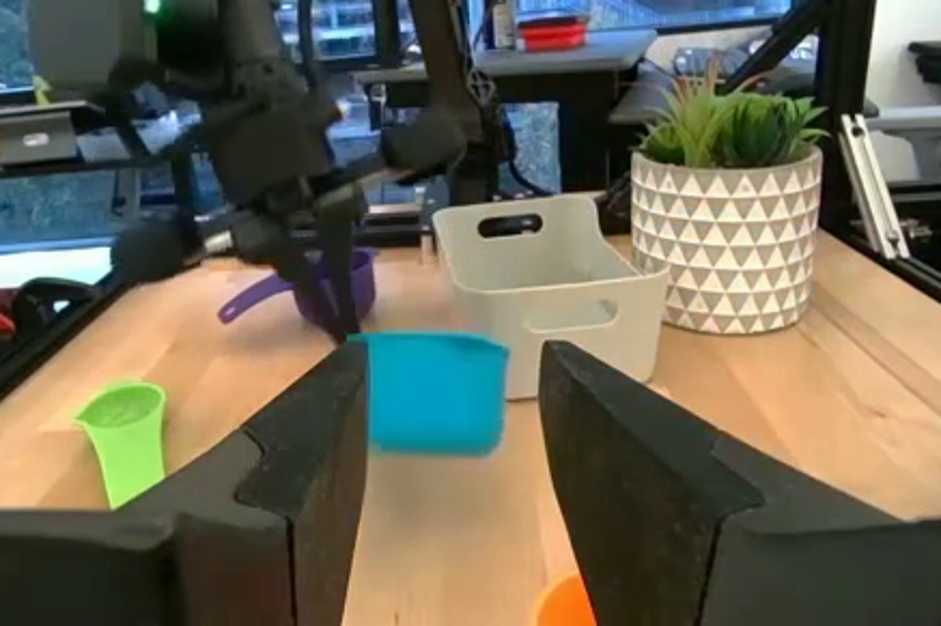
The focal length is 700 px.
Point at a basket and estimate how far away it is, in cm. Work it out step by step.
Pixel: (537, 300)
Opposite edges: (460, 307), (667, 276)
Apparent size = √((667 - 460)² + (307 - 276)²) = 209 px
Real size ≈ 12.8 cm
Distance = focal length · real size / apparent size = 700 · 12.8 / 209 = 42.9 cm
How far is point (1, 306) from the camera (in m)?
2.154
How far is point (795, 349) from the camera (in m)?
0.487
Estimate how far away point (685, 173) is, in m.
0.490
